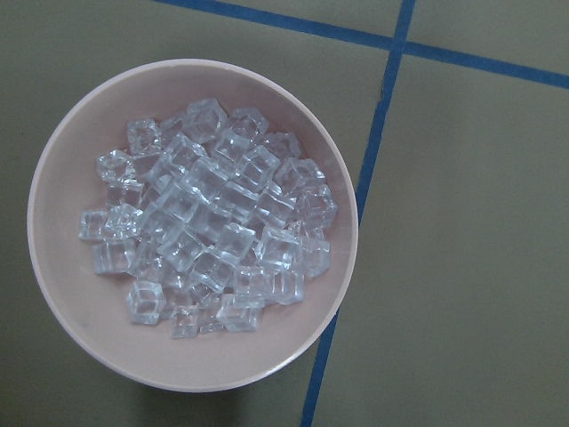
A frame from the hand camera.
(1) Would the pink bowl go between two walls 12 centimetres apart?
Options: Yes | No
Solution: No
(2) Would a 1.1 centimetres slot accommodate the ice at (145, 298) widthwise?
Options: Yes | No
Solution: No
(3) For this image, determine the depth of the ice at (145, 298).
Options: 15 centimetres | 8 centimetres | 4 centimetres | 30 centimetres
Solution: 30 centimetres
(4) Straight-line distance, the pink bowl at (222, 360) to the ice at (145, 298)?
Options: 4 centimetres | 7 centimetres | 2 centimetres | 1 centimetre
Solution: 7 centimetres
